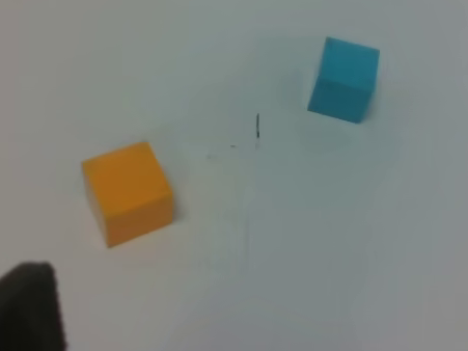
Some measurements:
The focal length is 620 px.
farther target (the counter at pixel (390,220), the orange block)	counter
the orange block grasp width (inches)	1.7
